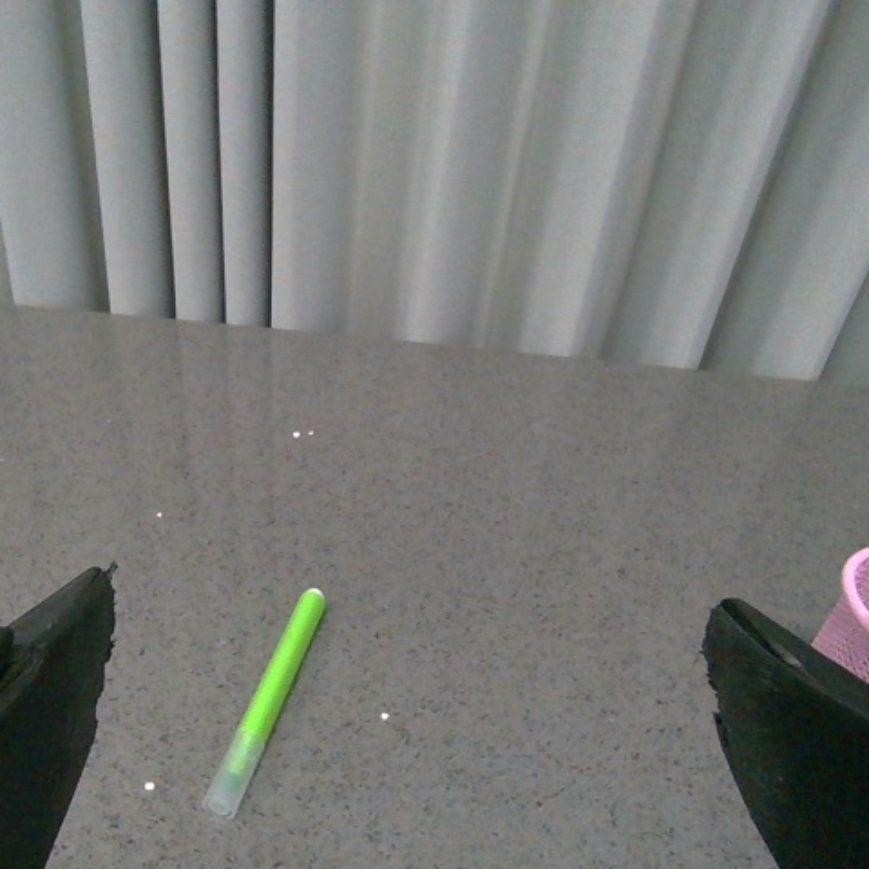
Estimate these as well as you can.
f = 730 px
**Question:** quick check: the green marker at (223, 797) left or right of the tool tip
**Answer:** Left

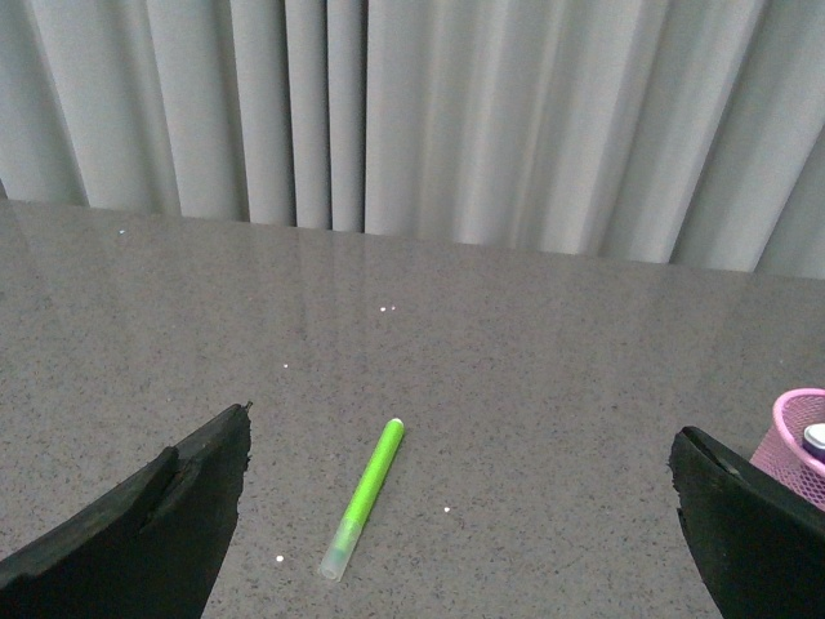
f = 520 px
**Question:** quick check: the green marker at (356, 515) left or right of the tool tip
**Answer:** Left

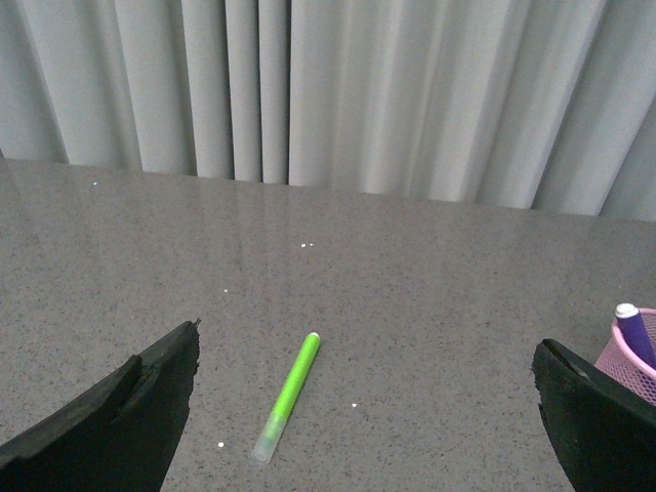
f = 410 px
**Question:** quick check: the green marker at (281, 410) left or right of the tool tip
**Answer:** Left

